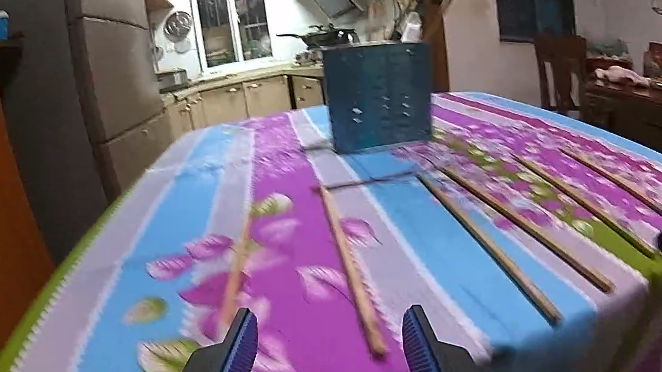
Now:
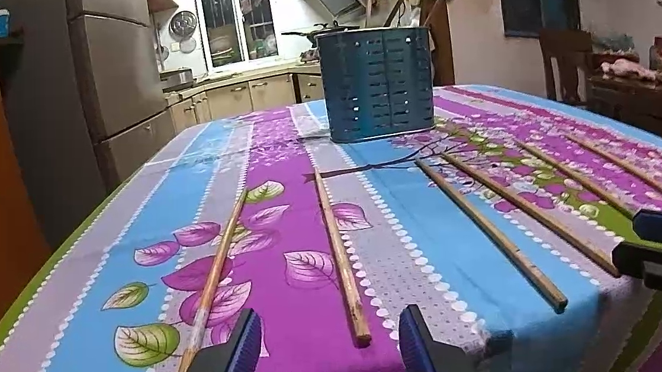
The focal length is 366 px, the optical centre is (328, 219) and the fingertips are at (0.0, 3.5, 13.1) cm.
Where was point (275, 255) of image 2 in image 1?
[289, 270]
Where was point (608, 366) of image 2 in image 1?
out of view
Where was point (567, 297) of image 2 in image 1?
[561, 312]
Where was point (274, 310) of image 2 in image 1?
[292, 325]
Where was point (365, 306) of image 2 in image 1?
[377, 321]
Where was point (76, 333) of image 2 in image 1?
[97, 348]
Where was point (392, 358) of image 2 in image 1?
[405, 368]
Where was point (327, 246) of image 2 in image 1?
[338, 262]
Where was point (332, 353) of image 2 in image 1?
[349, 366]
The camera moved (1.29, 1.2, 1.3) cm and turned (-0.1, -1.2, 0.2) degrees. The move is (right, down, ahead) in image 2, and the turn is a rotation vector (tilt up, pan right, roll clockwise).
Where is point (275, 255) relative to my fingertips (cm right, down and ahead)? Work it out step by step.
Match in image 1: (289, 270)
Lens distortion: small
Corrected for the turn = (289, 270) rotated by (0.1, 1.2, -0.2) degrees = (297, 269)
Parallax in x = 297 - 275 = 22 px
Pixels from centre = 297 - 328 = -31 px
Depth = (focal length * move right - pixels from centre * move ahead) / parallax = (366 * 1.29 - (-31) * 1.3) / 22 = (472.14 - (-40.3)) / 22 = 512.44 / 22 = 23.3 cm
Right of the camera = (x - centre x) * depth / focal length = (275 - 328) * 23.3 / 366 = -3.4 cm
Down from the camera = (y - centre y) * depth / focal length = (255 - 219) * 23.3 / 366 = 2.3 cm
Offset = (right, down, depth) - fingertips = (-3.4, 2.3, 23.3) - (0.0, 3.5, 13.1) = (-3.4, -1.2, 10.2) cm
Would closing now pinch that exact spot? no
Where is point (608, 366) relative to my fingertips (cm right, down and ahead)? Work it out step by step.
Match in image 1: out of view, so can't triangulate
Depth ≈ 16.4 cm
Right of the camera ≈ 17.5 cm
Down from the camera ≈ 9.2 cm
Offset = (right, down, depth) - fingertips = (17.5, 9.2, 16.4) - (0.0, 3.5, 13.1) = (17.5, 5.7, 3.3) cm
Would closing now pinch that exact spot? no
